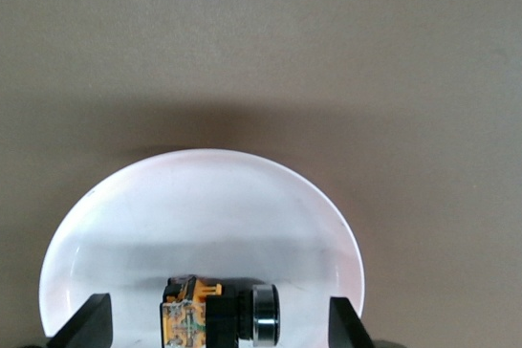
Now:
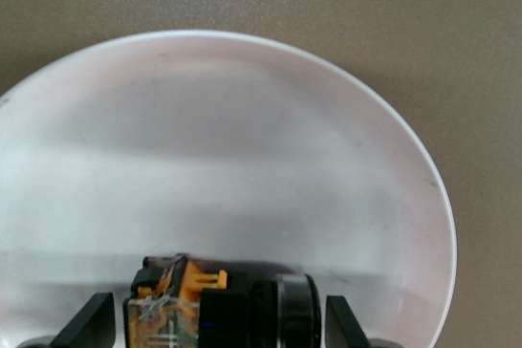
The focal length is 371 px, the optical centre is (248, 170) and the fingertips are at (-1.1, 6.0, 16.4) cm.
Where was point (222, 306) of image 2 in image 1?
[219, 305]
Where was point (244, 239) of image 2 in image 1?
[231, 263]
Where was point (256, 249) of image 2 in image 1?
[240, 269]
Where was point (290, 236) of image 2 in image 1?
[261, 261]
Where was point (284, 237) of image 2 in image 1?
[257, 262]
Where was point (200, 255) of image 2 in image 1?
[203, 275]
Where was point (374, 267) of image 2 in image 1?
[316, 278]
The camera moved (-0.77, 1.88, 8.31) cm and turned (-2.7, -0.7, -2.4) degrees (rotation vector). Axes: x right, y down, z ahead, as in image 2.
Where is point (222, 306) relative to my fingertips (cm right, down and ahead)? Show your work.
In image 1: (219, 305)
Lens distortion: small, but there's too little parallax to triangulate reliably
Depth by eye ≈ 12.4 cm
Right of the camera = (x - centre x) · depth / focal length = (222 - 248) · 12.4 / 371 = -0.9 cm
Down from the camera = (y - centre y) · depth / focal length = (306 - 170) · 12.4 / 371 = 4.5 cm
From the fingertips = (right, down, depth) - fingertips = (-0.9, 4.5, 12.4) - (-1.1, 6.0, 16.4) = (0.2, -1.5, -4.0) cm
Would the fingertips close on that exact spot? no
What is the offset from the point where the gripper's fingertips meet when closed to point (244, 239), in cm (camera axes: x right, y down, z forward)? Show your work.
In image 1: (231, 263)
Lens distortion: small, but there's too little parallax to triangulate reliably
Depth by eye ≈ 14.4 cm
Right of the camera = (x - centre x) · depth / focal length = (244 - 248) · 14.4 / 371 = -0.2 cm
Down from the camera = (y - centre y) · depth / focal length = (239 - 170) · 14.4 / 371 = 2.7 cm
From the fingertips = (right, down, depth) - fingertips = (-0.2, 2.7, 14.4) - (-1.1, 6.0, 16.4) = (0.9, -3.3, -2.0) cm
Would the fingertips close on that exact spot? no
